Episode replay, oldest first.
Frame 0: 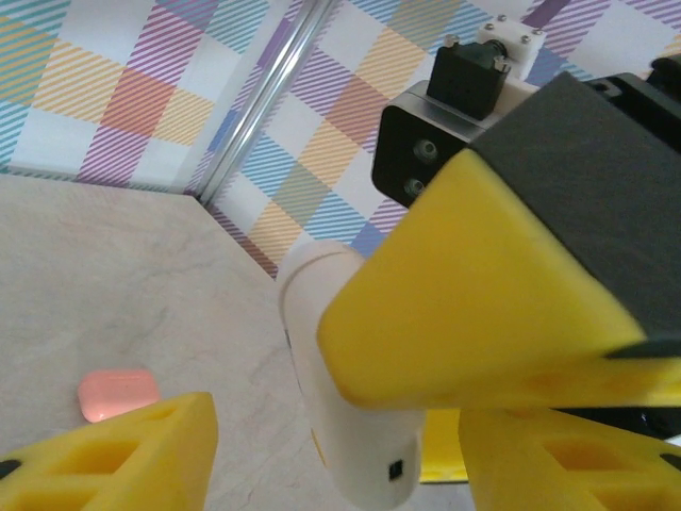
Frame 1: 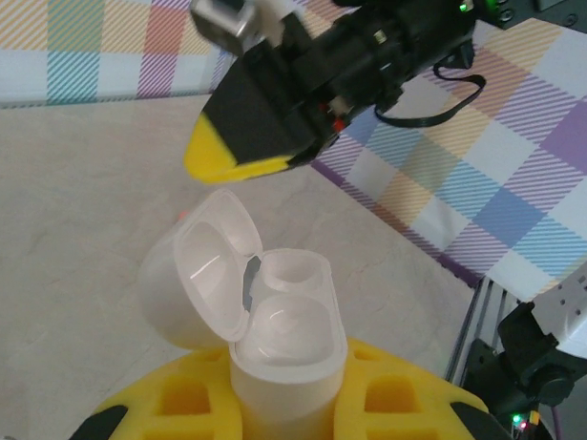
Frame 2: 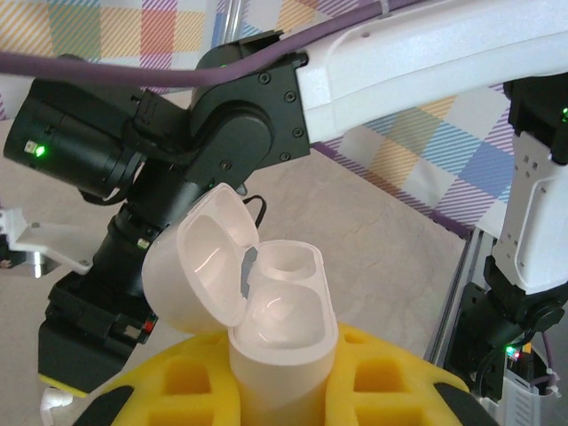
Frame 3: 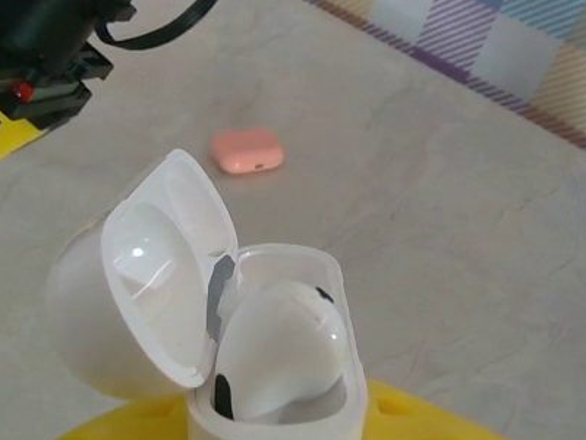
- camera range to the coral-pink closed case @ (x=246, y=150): 47.6cm
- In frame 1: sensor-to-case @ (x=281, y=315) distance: 7.1cm
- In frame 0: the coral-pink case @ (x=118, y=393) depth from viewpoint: 32.5cm
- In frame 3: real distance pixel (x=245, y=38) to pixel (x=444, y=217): 33.4cm
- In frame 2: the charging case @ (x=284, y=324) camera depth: 6.6cm
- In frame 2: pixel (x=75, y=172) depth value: 19.9cm
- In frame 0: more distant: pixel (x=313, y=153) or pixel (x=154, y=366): pixel (x=313, y=153)
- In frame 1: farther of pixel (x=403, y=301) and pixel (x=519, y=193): pixel (x=519, y=193)
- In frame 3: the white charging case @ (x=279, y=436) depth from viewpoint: 5.8cm
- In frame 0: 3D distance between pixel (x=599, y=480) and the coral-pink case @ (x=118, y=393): 34.5cm
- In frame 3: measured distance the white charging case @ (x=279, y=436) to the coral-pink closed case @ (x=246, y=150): 42.7cm
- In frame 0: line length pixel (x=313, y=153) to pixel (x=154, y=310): 40.6cm
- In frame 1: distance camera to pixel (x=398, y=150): 78.0cm
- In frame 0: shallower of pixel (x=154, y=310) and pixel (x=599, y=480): pixel (x=599, y=480)
